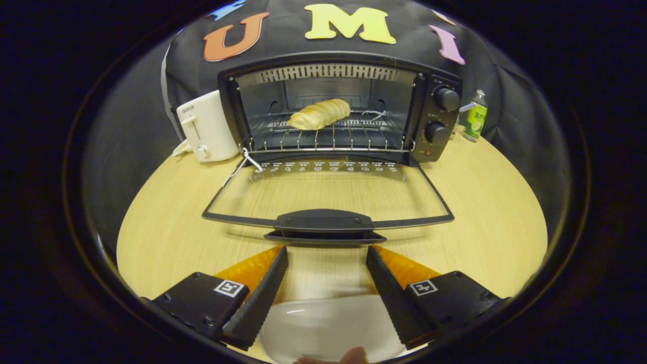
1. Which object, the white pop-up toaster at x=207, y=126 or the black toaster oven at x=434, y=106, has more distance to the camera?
the white pop-up toaster
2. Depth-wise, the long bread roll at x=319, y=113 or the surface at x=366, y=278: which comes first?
the surface at x=366, y=278
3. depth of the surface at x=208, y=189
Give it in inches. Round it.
about 9 inches
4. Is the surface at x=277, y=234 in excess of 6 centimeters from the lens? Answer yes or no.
yes
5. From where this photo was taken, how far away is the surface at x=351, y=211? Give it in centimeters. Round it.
about 19 centimeters
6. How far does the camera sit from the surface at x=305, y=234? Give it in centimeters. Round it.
about 13 centimeters
